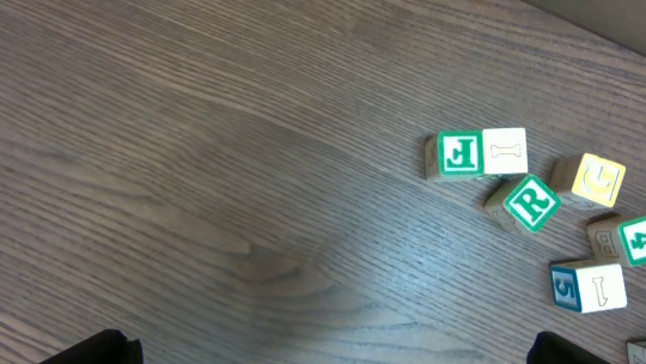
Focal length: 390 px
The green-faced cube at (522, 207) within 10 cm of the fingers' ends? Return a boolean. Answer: false
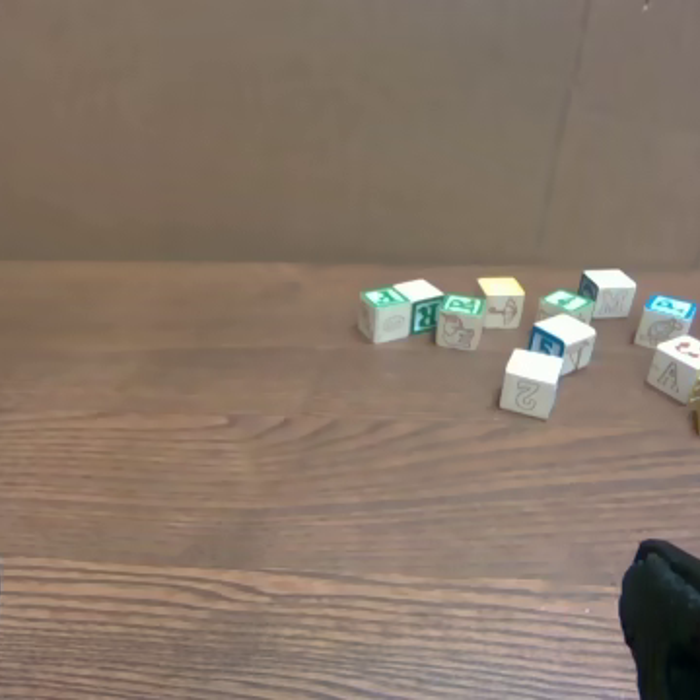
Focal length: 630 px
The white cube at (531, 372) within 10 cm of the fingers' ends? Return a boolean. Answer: false
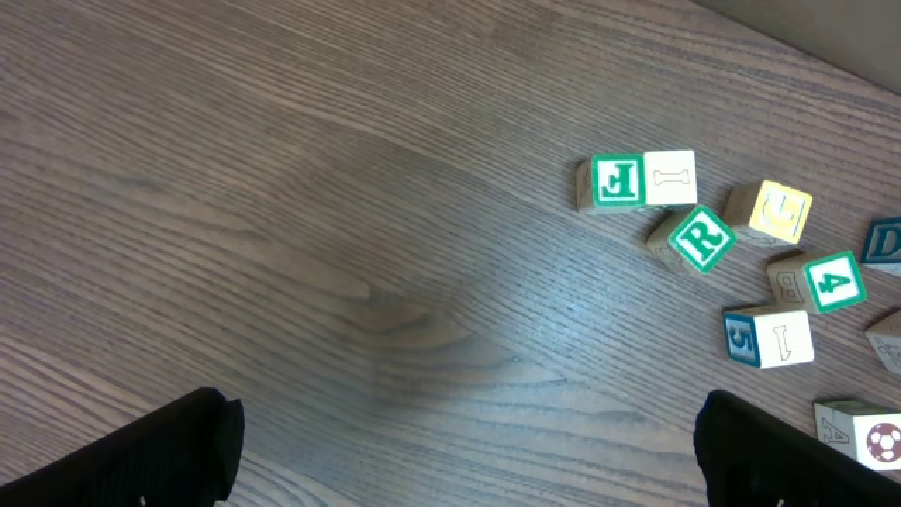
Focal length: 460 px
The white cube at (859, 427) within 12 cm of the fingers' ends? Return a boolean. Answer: false
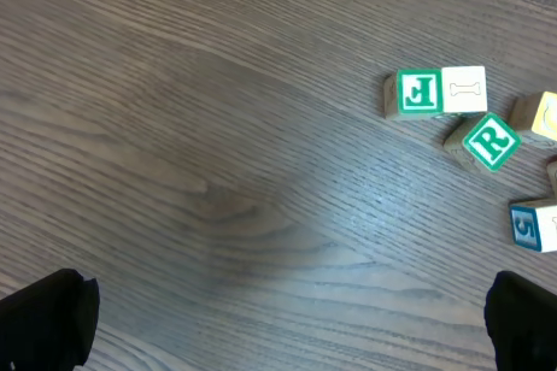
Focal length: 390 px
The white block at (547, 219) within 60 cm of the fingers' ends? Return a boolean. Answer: true
